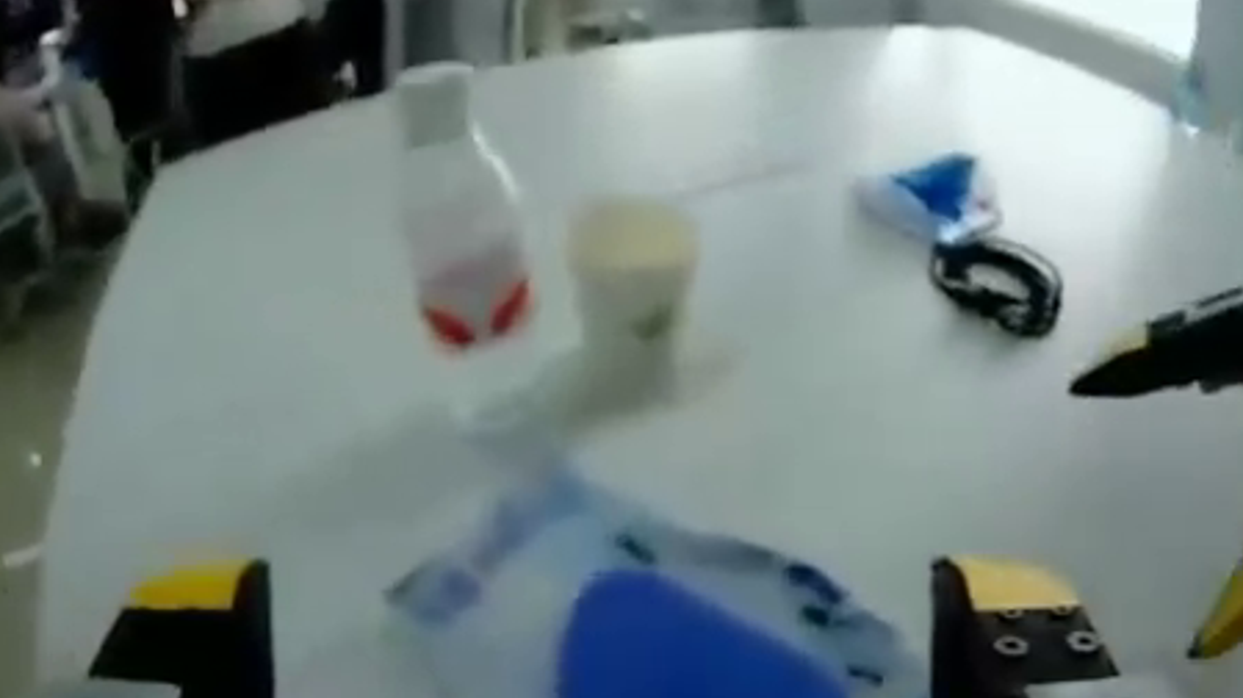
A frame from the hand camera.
### In this image, is the paper cup narrower than 12 centimeters?
yes

### Measure longest side of the paper cup. (Unit: centimetres)
about 10.1 centimeters

### In this picture, how far from the camera is the paper cup (centimetres)?
about 27.8 centimeters

